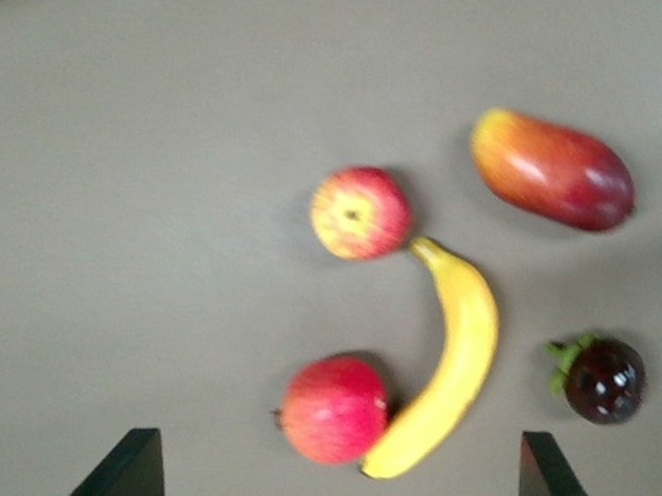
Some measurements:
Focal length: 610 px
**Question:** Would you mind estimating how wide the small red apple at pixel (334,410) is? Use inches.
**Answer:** 3.1 in.

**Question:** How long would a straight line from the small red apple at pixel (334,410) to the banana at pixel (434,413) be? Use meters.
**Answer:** 0.076 m.

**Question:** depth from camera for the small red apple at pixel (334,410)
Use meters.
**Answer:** 0.429 m.

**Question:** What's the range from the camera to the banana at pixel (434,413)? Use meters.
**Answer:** 0.449 m.

